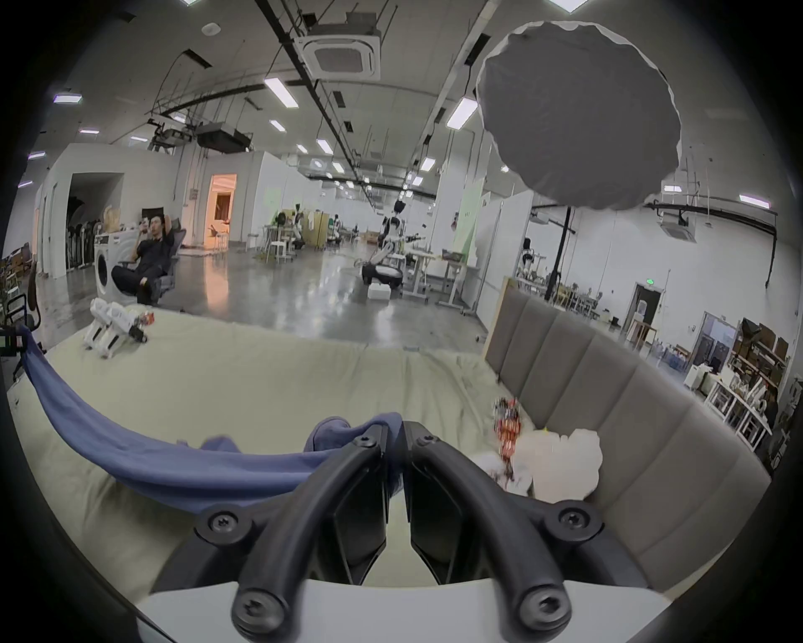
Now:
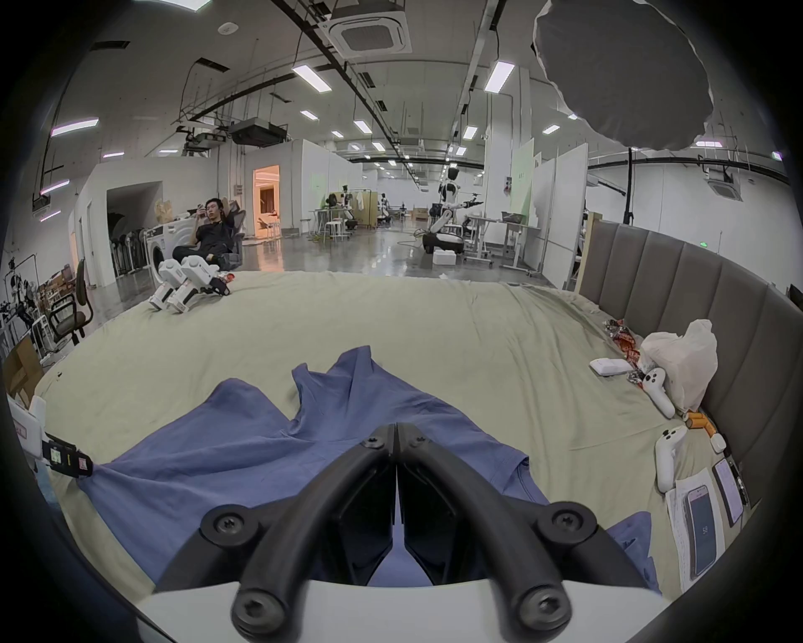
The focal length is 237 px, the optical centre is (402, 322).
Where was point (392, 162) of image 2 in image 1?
[350, 184]
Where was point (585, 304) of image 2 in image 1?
[483, 375]
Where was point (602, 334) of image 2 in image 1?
[480, 422]
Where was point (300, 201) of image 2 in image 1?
[251, 215]
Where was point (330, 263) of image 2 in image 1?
[272, 284]
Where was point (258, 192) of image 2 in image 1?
[214, 197]
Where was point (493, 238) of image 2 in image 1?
[434, 271]
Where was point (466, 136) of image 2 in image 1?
[423, 167]
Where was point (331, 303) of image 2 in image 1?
[222, 370]
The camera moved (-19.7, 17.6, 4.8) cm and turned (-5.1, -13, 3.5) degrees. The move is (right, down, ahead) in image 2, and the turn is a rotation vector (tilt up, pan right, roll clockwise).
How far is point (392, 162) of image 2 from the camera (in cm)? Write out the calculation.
Match in image 1: (350, 184)
Lens distortion: too large to triangulate
Depth ≈ 597.4 cm
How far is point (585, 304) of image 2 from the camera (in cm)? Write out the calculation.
Match in image 1: (483, 375)
Lens distortion: too large to triangulate
Depth ≈ 73.6 cm
